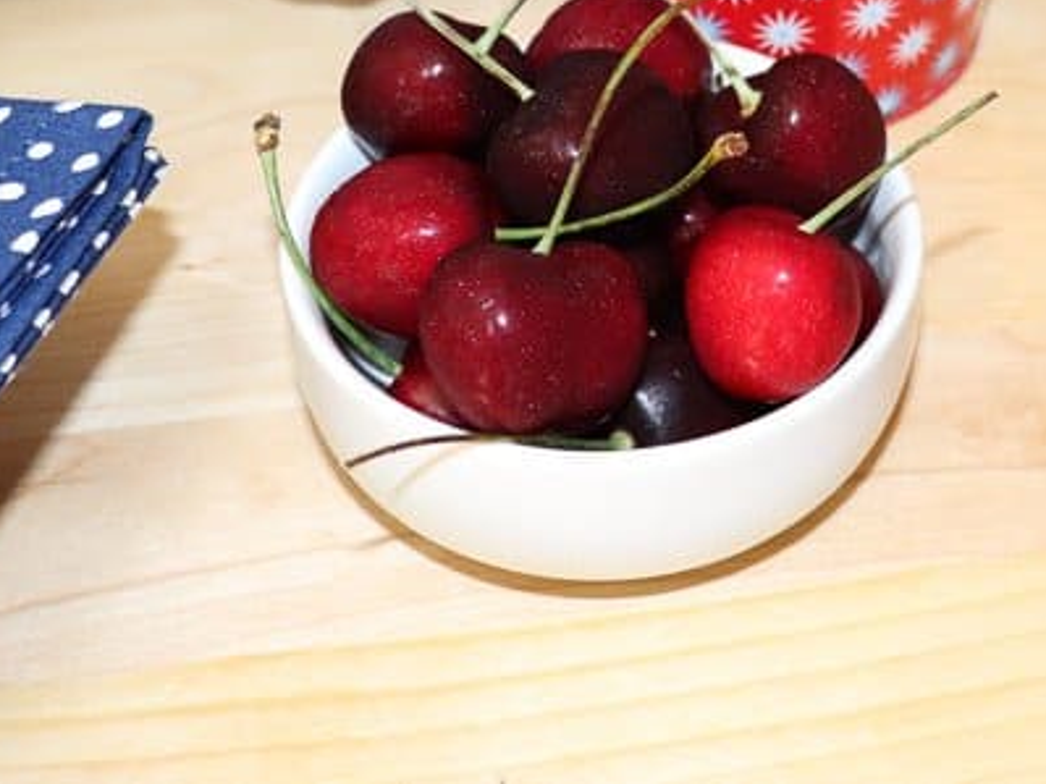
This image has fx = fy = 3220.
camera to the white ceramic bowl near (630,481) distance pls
42.9 centimeters
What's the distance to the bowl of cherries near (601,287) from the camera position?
43.2 centimeters
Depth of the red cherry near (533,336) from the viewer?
42.2 centimeters
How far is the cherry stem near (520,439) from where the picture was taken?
43.1 centimeters
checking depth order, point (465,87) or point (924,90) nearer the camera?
point (465,87)
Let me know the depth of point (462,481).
43.3 centimeters
